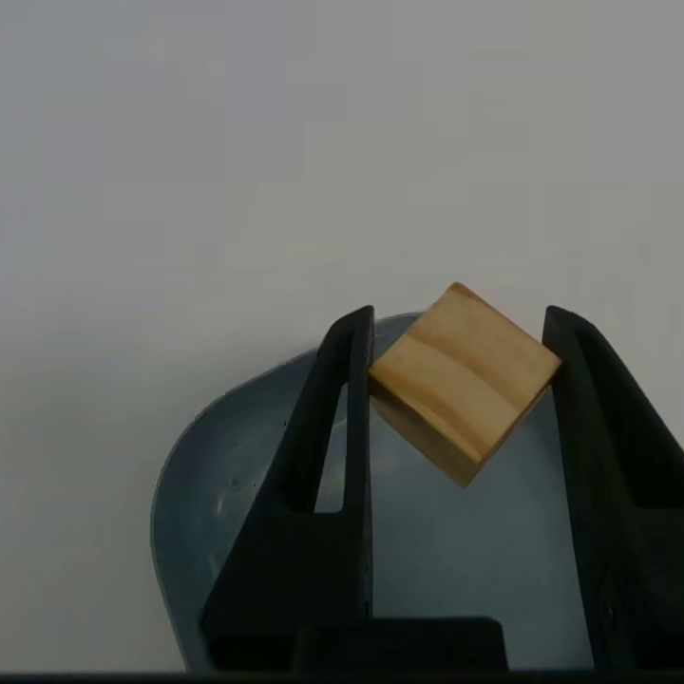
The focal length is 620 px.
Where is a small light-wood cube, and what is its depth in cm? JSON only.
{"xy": [460, 376], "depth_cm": 10.7}
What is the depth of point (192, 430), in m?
0.195
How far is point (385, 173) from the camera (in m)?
0.249
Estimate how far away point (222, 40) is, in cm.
27.5
